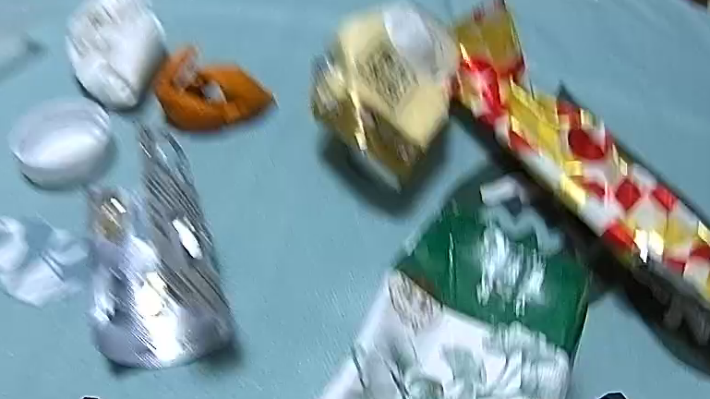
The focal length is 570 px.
If a cursor that belongs on the silver foil wrapper seen at (x=159, y=257) sat on the gold packet seen at (x=384, y=95) instead, which way would it be off, left or right?
(A) right
(B) left
(A)
After flipping this image so top swaps with bottom, is the silver foil wrapper seen at (x=159, y=257) on the right or left?
(A) left
(B) right
(A)
In the camera image, the white lid seen at (x=63, y=143) is present on which side of the red-and-gold wrapper seen at (x=620, y=201): right or left?
(A) left
(B) right
(A)
If the gold packet seen at (x=384, y=95) were knocked directly away from the red-and-gold wrapper seen at (x=620, y=201), would it slide toward the left or right edge of the picture?
(A) right
(B) left
(B)
